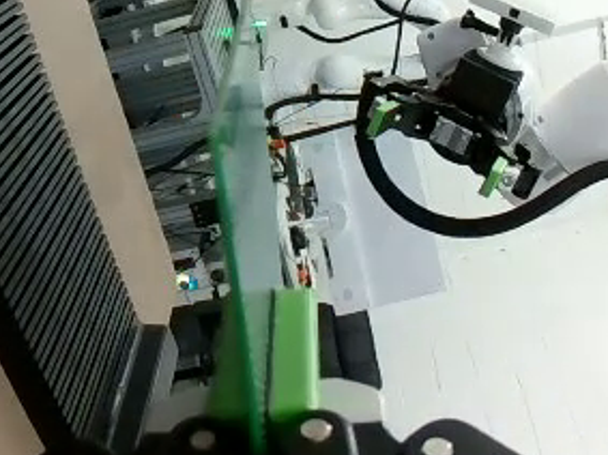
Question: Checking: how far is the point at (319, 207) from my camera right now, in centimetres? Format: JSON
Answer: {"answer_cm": 264.4}

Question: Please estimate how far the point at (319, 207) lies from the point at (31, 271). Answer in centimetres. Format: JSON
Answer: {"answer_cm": 218.5}

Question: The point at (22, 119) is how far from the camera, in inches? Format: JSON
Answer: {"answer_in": 19.5}

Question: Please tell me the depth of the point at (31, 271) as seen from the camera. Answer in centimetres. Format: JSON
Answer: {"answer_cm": 47.2}

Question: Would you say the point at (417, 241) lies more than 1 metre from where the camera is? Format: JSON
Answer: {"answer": true}

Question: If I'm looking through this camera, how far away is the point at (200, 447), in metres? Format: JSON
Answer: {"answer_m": 0.111}

